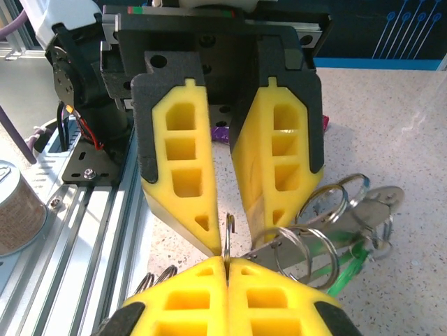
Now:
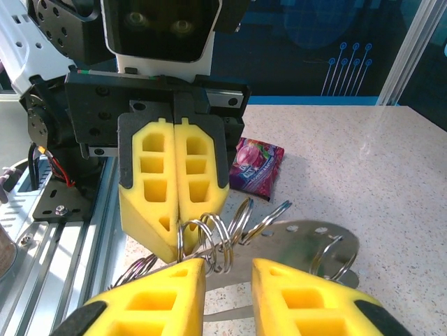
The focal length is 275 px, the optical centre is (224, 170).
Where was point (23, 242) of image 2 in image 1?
[53, 204]
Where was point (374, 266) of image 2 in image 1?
[430, 257]
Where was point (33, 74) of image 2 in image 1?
[56, 22]
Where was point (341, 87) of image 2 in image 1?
[398, 47]
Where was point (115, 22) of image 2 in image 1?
moved
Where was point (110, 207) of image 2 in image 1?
[139, 173]
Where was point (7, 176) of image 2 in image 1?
[37, 135]
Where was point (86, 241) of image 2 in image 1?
[115, 207]
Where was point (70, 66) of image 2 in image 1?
[95, 14]
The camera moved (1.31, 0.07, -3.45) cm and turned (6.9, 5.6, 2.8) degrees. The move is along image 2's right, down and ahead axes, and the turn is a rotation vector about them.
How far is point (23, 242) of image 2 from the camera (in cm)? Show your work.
Same point in image 1: (53, 204)
Lens distortion: small
Corrected for the turn = (53, 204) rotated by (-6.9, -5.6, -2.8) degrees = (11, 252)
Parallax in x = 11 - 23 = -12 px
Pixels from centre = 11 - 224 = -213 px
Depth = (focal length * move right - pixels from centre * move ahead) / parallax = (275 * 1.31 - (-213) * (-3.45)) / (-12) = (360.25 - 734.85) / (-12) = -374.6 / (-12) = 31.2 cm
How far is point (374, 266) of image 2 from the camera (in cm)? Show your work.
Same point in image 1: (430, 257)
Lens distortion: small
Corrected for the turn = (430, 257) rotated by (-6.9, -5.6, -2.8) degrees = (403, 278)
Parallax in x = 403 - 374 = 29 px
Pixels from centre = 403 - 224 = 179 px
Depth = (focal length * move right - pixels from centre * move ahead) / parallax = (275 * 1.31 - 179 * (-3.45)) / 29 = (360.25 - (-617.55)) / 29 = 977.8 / 29 = 33.7 cm
